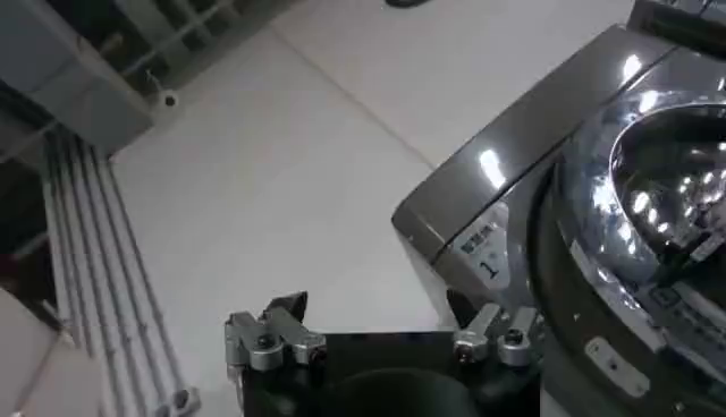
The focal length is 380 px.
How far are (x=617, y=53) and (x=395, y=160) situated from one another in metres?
1.104

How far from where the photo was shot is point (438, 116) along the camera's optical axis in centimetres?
186.9

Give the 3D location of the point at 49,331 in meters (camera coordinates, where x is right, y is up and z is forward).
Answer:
(-0.913, -0.360, 1.092)

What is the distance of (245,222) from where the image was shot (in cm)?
189.3

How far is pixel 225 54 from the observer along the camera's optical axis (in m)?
2.752

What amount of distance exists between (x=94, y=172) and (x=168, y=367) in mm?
1600

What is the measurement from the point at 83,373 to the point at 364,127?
1537mm

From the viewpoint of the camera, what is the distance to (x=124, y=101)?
7.911ft

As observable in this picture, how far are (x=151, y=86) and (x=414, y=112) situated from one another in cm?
202.2

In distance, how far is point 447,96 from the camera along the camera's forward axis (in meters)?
1.915

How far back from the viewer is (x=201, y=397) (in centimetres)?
149.0

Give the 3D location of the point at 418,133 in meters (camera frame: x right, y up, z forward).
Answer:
(0.285, 0.375, 1.855)

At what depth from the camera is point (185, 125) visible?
2463 mm

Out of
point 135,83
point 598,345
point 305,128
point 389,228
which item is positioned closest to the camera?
point 598,345

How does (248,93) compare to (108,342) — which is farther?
(248,93)

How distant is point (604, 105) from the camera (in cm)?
72.3

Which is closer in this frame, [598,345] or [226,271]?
[598,345]

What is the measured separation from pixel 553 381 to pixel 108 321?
200.3 cm

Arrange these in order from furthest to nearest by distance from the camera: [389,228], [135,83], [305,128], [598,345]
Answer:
1. [135,83]
2. [305,128]
3. [389,228]
4. [598,345]

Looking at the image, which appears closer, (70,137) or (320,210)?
(320,210)

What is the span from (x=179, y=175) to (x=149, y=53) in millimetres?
1191

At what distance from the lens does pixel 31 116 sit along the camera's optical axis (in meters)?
2.542

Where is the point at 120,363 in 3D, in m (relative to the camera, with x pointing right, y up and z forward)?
(-1.073, -0.692, 1.663)
